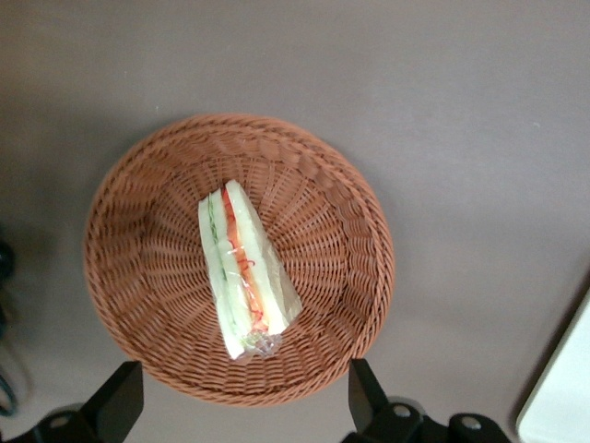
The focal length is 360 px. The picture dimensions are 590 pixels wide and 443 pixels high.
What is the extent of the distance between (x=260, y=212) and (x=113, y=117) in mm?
176

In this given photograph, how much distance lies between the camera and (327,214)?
360 millimetres

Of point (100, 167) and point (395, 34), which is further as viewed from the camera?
point (100, 167)

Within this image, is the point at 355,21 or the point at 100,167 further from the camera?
the point at 100,167

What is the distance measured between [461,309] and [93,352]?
435 millimetres

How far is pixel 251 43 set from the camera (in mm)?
335

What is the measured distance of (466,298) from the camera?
39.5 centimetres

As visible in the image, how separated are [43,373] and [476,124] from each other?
0.57 meters

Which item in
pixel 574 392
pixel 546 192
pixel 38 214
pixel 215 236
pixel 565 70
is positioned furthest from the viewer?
pixel 574 392

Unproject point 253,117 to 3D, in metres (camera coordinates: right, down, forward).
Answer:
(-0.037, -0.090, 0.297)

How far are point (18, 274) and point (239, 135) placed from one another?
1.028 feet

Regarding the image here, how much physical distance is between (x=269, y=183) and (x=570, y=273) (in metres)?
0.34

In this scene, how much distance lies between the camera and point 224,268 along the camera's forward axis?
0.955 ft

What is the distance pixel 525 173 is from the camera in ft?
1.18

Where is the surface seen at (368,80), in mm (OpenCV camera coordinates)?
(68, -139, 340)

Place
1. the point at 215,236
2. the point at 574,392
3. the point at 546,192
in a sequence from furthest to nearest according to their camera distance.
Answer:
the point at 574,392 → the point at 546,192 → the point at 215,236

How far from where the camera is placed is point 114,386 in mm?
117

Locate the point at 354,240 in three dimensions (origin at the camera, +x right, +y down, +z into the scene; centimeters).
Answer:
(5.6, 1.4, 35.5)

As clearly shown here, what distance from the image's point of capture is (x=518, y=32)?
32.6 centimetres

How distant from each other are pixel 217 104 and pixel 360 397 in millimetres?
304

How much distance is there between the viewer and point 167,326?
0.39 metres

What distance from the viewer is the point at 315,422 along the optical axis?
0.45 m

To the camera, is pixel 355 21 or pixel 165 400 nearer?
pixel 355 21
